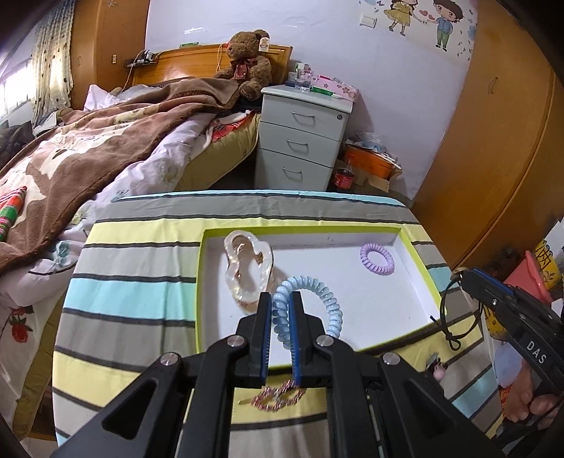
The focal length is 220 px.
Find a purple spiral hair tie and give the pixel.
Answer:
(376, 258)

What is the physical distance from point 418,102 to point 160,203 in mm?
1427

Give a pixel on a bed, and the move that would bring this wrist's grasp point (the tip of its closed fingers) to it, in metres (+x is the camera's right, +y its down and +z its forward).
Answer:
[105,141], offset (-0.672, -0.428, 0.438)

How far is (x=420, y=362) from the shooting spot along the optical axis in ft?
0.610

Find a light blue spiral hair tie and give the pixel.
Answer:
[328, 302]

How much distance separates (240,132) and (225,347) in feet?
3.125

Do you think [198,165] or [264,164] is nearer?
[198,165]

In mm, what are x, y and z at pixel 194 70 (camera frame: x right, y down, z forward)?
(-614, -1257, 1120)

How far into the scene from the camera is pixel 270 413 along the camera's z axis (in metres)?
0.145

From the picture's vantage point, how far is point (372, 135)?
1.084m

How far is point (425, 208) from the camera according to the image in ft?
3.546

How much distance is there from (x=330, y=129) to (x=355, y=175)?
1.248 feet

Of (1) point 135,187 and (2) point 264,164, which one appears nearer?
(1) point 135,187

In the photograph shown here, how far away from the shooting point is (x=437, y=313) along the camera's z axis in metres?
0.212

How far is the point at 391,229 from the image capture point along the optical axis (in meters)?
0.291

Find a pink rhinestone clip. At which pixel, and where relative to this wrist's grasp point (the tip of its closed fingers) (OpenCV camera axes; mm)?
(278, 398), offset (0, 102, 25)

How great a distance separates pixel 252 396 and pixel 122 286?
0.601 feet

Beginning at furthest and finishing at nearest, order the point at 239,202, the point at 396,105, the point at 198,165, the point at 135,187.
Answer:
the point at 396,105
the point at 198,165
the point at 135,187
the point at 239,202

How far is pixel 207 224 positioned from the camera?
0.926 feet

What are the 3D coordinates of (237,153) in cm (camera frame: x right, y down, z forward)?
(-18.2, -38.7, 87.5)

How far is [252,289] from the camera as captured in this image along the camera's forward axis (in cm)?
22.5
